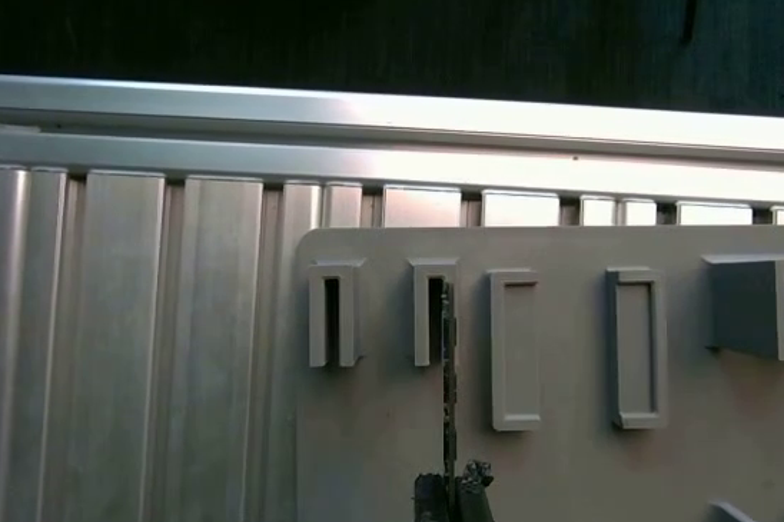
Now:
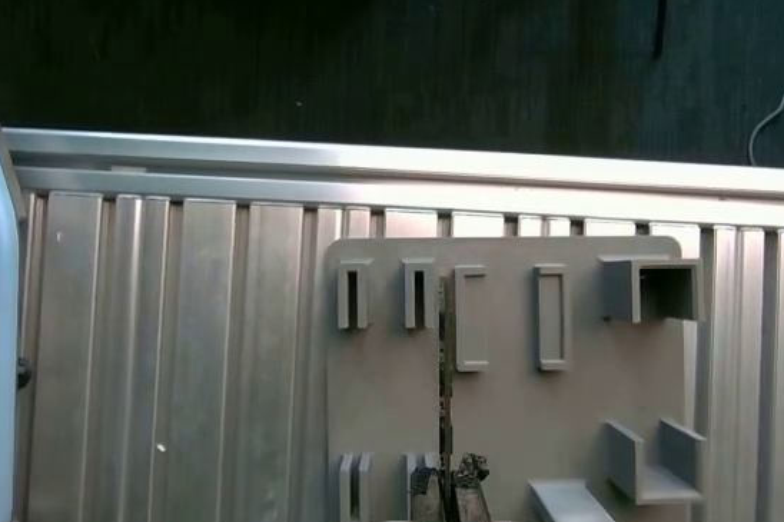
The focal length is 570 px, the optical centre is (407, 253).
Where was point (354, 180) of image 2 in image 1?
[339, 145]
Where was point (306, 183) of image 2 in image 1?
[269, 148]
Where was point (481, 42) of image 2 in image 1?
[493, 25]
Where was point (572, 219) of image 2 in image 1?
[660, 201]
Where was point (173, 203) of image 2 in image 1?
[73, 177]
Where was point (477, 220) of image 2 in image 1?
[519, 203]
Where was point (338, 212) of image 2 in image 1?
[314, 190]
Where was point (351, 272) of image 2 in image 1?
[330, 279]
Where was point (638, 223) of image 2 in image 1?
[756, 207]
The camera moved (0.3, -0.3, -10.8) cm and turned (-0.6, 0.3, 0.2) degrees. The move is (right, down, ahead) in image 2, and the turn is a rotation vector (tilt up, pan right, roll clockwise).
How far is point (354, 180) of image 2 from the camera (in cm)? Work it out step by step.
Same point in image 1: (339, 145)
Lens distortion: small
With the camera's turn undone = (339, 145) rotated by (0.6, -0.3, -0.2) degrees = (335, 139)
Disparity in y = 139 − 180 = -41 px
Pixels from centre = 139 − 253 = -114 px
Depth = (focal length × move down − pixels from centre × move ahead) ÷ disparity = (570 × (-0.3) − (-114) × (-10.8)) ÷ (-41) = (-171 − 1231.2) ÷ (-41) = -1402.2 ÷ (-41) = 34.2 cm
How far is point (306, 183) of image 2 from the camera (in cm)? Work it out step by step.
Same point in image 1: (269, 148)
Lens distortion: small
With the camera's turn undone = (269, 148) rotated by (0.6, -0.3, -0.2) degrees = (265, 142)
Disparity in x = 265 − 306 = -41 px
Pixels from centre = 265 − 407 = -142 px
Depth = (focal length × move right − pixels from centre × move ahead) ÷ disparity = (570 × 0.3 − (-142) × (-10.8)) ÷ (-41) = (171 − 1533.6) ÷ (-41) = -1362.6 ÷ (-41) = 33.2 cm
